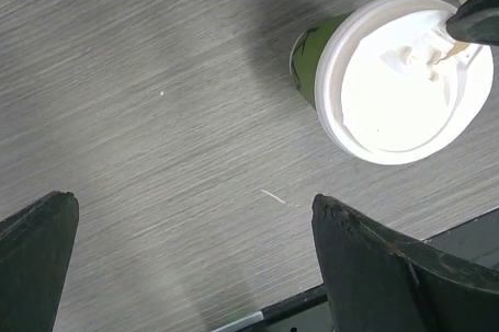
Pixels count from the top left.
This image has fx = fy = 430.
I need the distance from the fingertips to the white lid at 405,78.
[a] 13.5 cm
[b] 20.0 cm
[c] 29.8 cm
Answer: a
